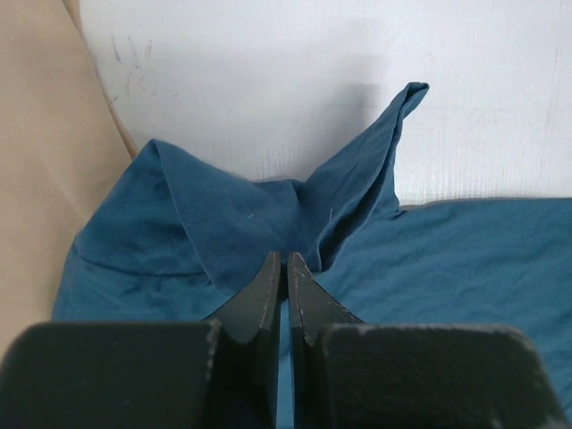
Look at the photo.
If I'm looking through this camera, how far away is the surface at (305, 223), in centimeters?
21.8 cm
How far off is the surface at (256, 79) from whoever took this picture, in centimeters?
23.9 cm
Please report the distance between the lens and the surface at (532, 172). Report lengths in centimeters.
27.8 cm
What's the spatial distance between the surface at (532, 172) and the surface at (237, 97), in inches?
9.4 in
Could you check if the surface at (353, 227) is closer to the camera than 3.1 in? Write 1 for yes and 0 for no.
0
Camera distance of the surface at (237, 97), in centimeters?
24.0 cm
